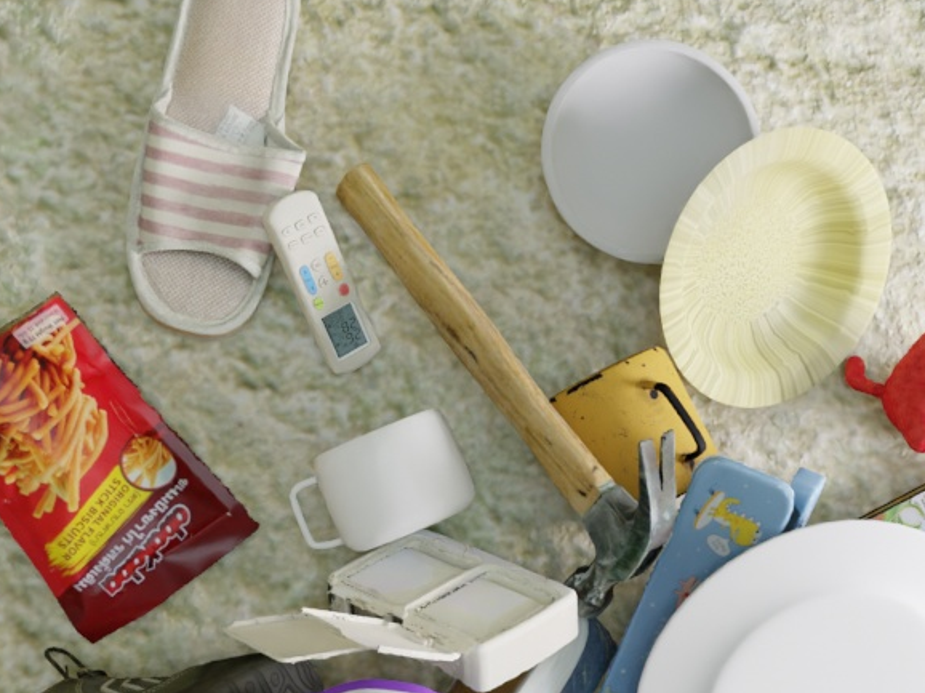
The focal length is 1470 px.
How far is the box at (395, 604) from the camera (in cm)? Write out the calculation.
Edge pixels: (242, 620), (539, 664)
True size: about 18.2 cm
Size in the image = sqrt((539 - 242)^2 + (664 - 620)^2) = 300 px
Distance = focal length * true size / size in the image = 1470 * 18.2 / 300 = 89.2 cm
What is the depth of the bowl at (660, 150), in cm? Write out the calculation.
Edge pixels: (701, 52), (570, 228)
True size: about 14.9 cm
Size in the image = sqrt((701 - 570)^2 + (228 - 52)^2) = 219 px
Distance = focal length * true size / size in the image = 1470 * 14.9 / 219 = 100.0 cm
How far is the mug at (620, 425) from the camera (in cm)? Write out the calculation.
Edge pixels: (610, 365), (680, 495)
True size: about 9.5 cm
Size in the image = sqrt((680 - 610)^2 + (495 - 365)^2) = 148 px
Distance = focal length * true size / size in the image = 1470 * 9.5 / 148 = 94.4 cm
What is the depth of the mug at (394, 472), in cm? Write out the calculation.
Edge pixels: (296, 521), (461, 453)
True size: about 11.6 cm
Size in the image = sqrt((461 - 296)^2 + (521 - 453)^2) = 178 px
Distance = focal length * true size / size in the image = 1470 * 11.6 / 178 = 95.8 cm
